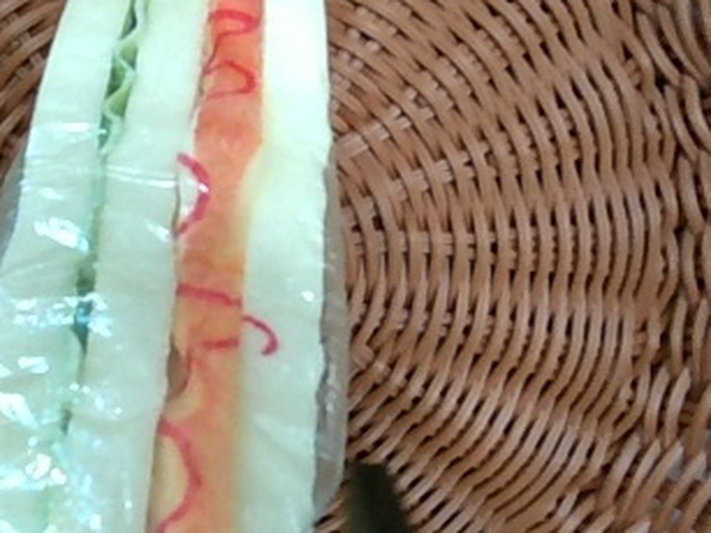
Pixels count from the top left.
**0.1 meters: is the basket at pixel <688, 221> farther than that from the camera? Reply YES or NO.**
YES

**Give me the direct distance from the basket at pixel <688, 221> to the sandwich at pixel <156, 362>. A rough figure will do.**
~0.14 meters

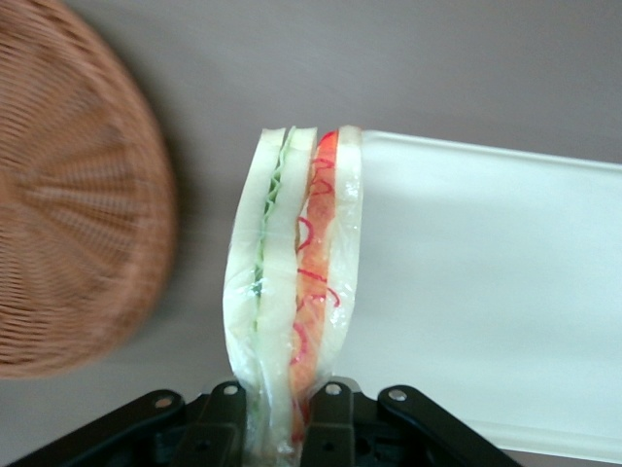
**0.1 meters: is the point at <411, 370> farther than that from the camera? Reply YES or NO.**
YES

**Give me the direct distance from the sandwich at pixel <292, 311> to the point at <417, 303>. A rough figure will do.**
~0.22 meters

